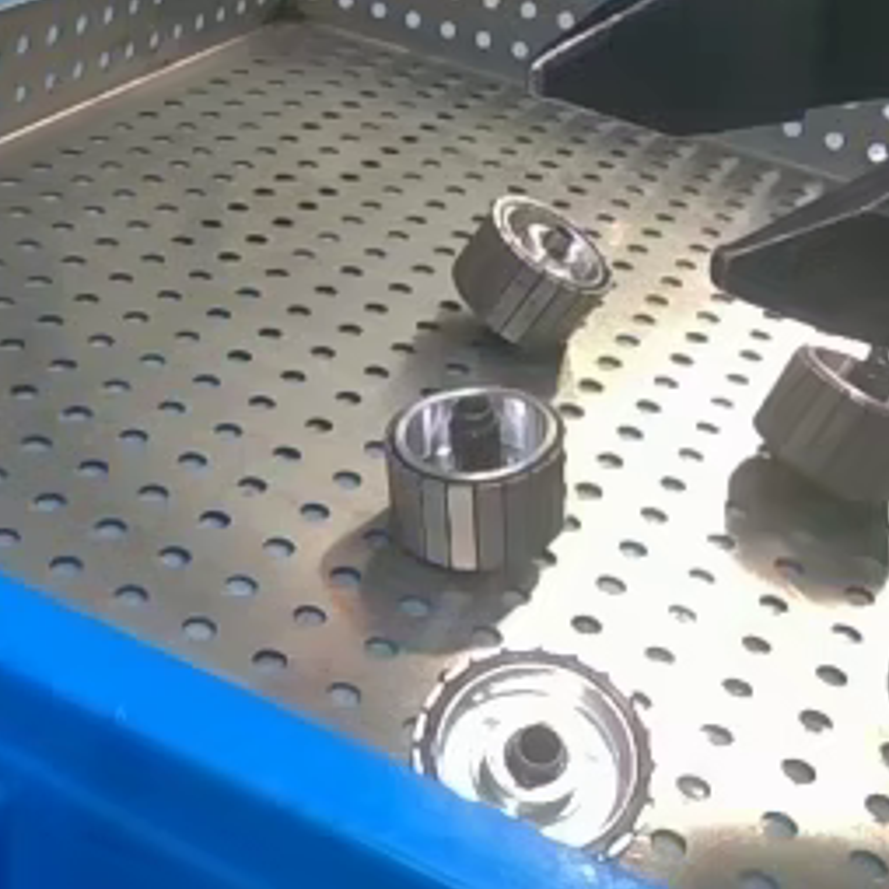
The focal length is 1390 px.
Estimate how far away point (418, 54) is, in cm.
54.8
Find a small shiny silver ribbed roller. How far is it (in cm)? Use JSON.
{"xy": [474, 453], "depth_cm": 28.9}
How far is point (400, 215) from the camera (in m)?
0.423
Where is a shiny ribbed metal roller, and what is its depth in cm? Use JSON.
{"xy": [841, 418], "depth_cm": 31.0}
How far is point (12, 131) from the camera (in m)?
0.437
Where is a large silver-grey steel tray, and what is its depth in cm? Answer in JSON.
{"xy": [71, 274], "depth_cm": 37.0}
